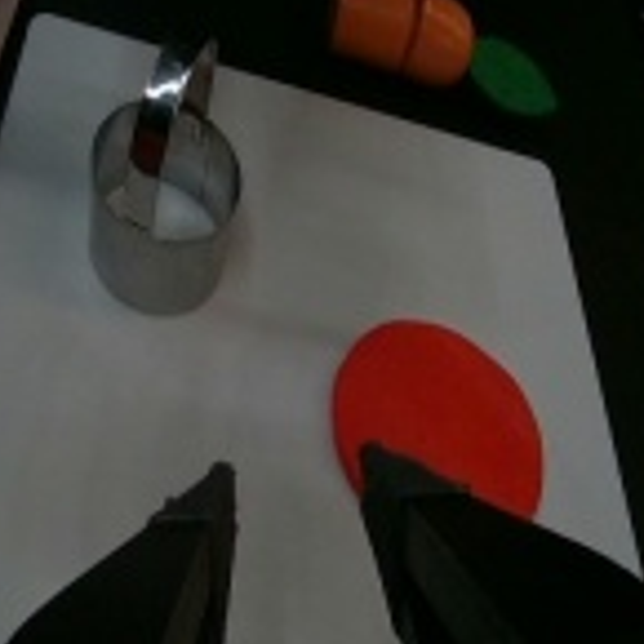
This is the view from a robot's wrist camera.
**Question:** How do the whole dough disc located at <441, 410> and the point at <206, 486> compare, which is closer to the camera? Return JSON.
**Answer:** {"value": "point at <206, 486>"}

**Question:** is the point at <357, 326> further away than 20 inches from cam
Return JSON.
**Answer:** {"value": false}

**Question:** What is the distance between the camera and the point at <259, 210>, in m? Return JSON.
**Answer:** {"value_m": 0.323}

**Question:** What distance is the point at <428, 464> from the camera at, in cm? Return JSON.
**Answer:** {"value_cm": 27.8}

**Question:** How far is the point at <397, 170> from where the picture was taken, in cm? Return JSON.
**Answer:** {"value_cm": 36.5}

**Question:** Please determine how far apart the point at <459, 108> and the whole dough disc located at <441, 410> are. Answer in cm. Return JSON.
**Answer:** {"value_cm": 16.8}

